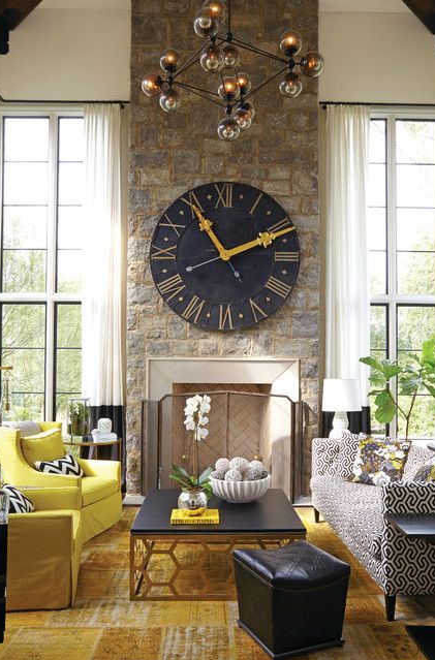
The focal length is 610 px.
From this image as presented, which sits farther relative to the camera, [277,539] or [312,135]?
[312,135]

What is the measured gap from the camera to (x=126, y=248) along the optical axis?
6529 millimetres

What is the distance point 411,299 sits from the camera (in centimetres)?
670

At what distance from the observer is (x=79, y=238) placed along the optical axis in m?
6.76

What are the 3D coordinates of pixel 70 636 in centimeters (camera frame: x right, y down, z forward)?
(-74, 154, 303)

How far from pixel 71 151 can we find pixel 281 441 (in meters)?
3.89

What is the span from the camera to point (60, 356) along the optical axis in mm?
6704

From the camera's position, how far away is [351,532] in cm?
382

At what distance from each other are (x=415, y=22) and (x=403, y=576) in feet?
19.3

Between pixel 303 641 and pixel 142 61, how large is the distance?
557 centimetres

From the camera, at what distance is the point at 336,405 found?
5569 millimetres

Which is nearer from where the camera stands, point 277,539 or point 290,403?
point 277,539

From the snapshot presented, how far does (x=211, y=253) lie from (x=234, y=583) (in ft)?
11.1

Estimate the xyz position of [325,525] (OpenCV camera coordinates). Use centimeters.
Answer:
(94, 168, 522)

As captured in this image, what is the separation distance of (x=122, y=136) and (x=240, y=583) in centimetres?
500

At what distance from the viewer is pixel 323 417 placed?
6.25m

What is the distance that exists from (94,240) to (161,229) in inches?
30.4

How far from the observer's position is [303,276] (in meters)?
6.23

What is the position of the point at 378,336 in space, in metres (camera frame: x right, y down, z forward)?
(1.78, 0.07, 6.74)

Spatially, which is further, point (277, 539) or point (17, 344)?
point (17, 344)

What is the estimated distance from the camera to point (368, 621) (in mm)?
3235
